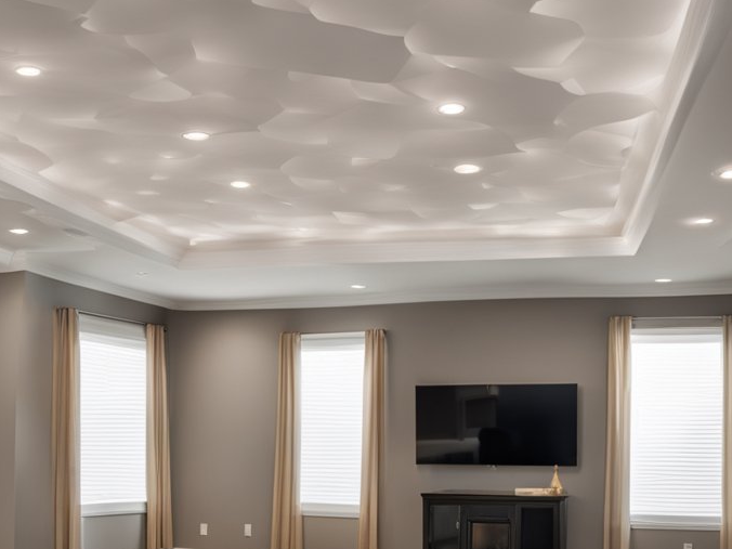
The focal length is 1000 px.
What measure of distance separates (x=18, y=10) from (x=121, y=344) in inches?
236

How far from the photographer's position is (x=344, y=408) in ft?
32.0

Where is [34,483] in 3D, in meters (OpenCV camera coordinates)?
(-2.75, 1.74, 7.95)

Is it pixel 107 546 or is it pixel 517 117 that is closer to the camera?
pixel 517 117

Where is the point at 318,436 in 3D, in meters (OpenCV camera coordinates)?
(-0.47, 1.59, 9.74)

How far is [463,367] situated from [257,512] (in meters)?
2.49

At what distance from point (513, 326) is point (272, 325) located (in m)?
2.39

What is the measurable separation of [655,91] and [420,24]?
148 cm

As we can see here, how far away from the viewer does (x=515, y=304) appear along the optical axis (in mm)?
9490

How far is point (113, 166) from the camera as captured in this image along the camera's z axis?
19.5 ft

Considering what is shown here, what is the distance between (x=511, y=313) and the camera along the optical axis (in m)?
9.47

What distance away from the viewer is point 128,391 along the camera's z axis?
941cm

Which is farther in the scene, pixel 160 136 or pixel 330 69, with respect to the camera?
pixel 160 136

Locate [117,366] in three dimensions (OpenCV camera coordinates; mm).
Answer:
(-2376, 880, 9305)

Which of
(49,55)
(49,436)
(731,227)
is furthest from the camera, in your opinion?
(49,436)

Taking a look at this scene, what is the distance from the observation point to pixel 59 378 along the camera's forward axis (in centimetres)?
835

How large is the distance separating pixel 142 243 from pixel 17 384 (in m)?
1.64

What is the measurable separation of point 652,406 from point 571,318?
3.38ft

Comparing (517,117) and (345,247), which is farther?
(345,247)

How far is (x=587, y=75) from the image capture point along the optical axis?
4718mm

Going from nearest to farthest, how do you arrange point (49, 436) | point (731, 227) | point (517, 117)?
point (517, 117) → point (731, 227) → point (49, 436)

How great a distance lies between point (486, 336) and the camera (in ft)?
31.2

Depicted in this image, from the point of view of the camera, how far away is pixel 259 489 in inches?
385
